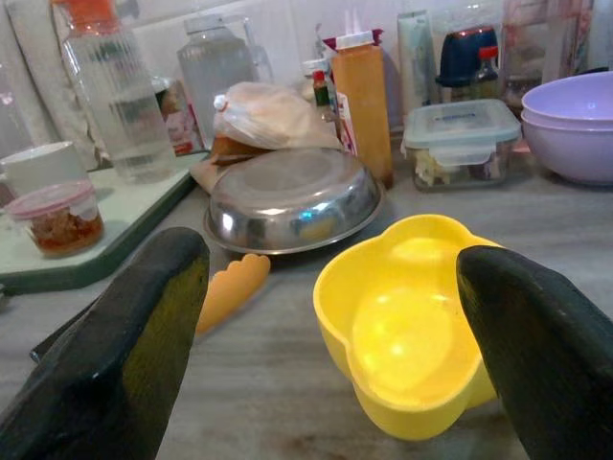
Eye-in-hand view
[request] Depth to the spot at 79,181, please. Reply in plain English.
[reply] The estimated depth of the spot at 79,181 from the camera is 43.2 cm.
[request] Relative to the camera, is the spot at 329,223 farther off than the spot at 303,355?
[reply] yes
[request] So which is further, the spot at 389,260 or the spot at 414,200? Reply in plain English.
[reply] Ranking the spot at 389,260 and the spot at 414,200 by depth, the farther comes out as the spot at 414,200.
